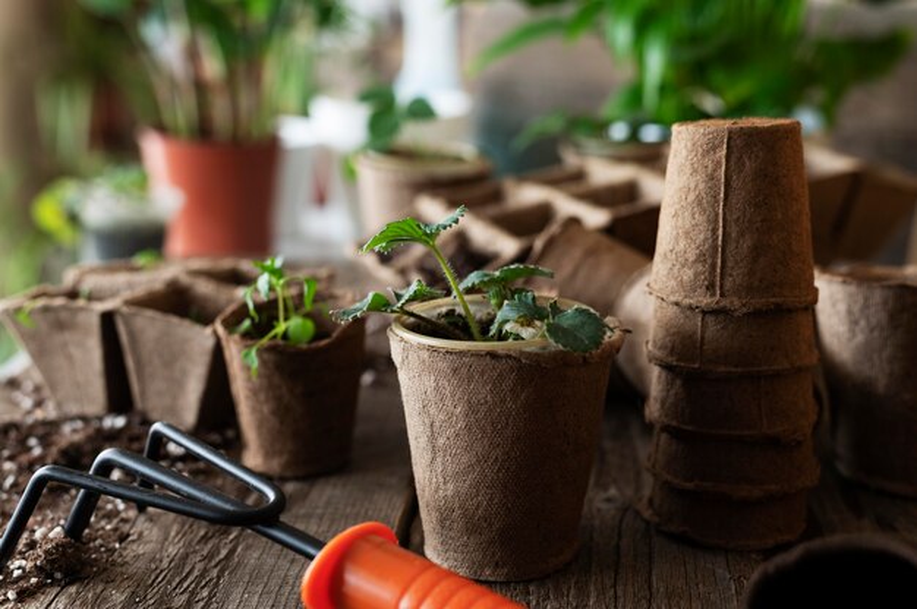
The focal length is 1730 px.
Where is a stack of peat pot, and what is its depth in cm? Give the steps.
Location: (734, 338)
Opposite edges: (728, 546), (737, 122)
Apparent size = sqrt((737 - 728)**2 + (546 - 122)**2) = 424 px
True size ~ 15.8 cm
Distance = focal length * true size / apparent size = 1730 * 15.8 / 424 = 64.5 cm
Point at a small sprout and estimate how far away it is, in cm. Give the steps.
Location: (488, 283)
Opposite edges: (362, 251), (617, 330)
Apparent size = sqrt((617 - 362)**2 + (330 - 251)**2) = 267 px
True size ~ 9.5 cm
Distance = focal length * true size / apparent size = 1730 * 9.5 / 267 = 61.6 cm
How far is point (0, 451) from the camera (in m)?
0.736
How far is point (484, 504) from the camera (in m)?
0.621
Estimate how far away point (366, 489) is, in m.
0.710
